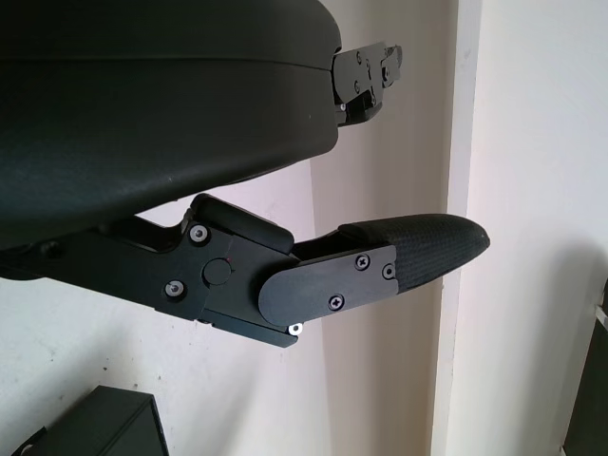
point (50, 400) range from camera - 0.143 m
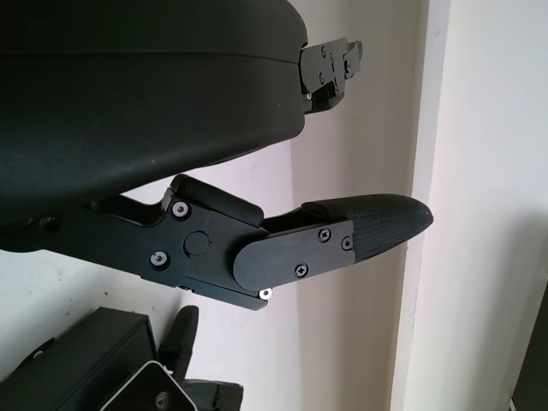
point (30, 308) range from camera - 0.134 m
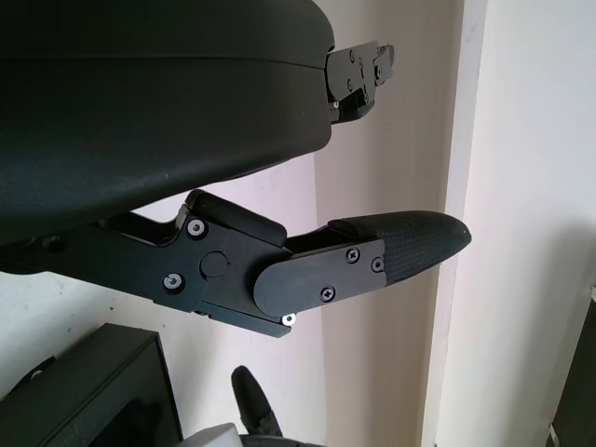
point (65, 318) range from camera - 0.146 m
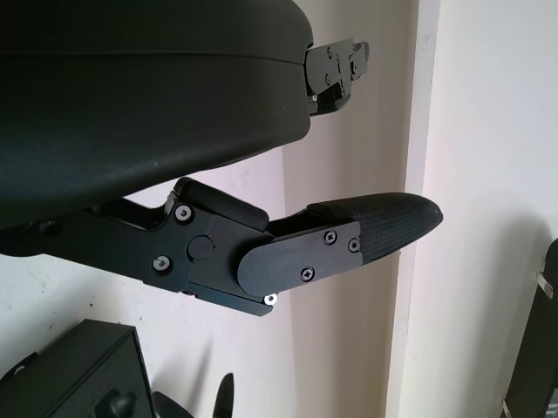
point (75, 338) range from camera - 0.148 m
